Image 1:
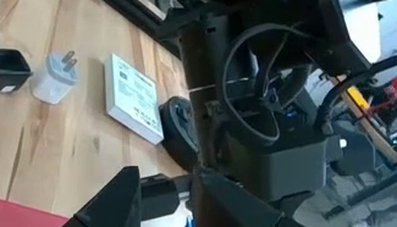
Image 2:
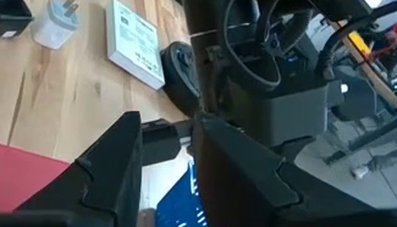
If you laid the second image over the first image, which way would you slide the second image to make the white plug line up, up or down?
Down.
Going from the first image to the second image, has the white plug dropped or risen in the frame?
Risen.
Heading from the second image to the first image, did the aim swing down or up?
Up.
